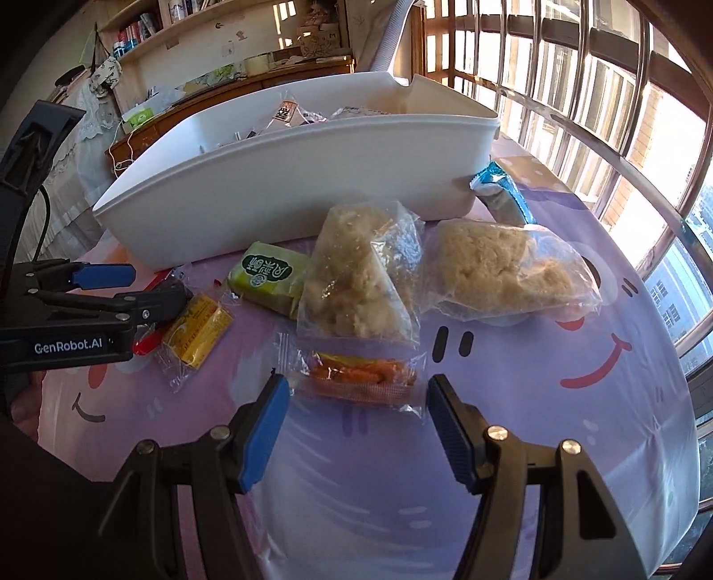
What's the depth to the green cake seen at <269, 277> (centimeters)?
16
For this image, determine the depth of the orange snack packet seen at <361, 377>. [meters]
0.12
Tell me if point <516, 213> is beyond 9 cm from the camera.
yes
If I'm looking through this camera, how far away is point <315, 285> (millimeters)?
142
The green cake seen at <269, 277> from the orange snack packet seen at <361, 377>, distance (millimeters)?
84
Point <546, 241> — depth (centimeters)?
13
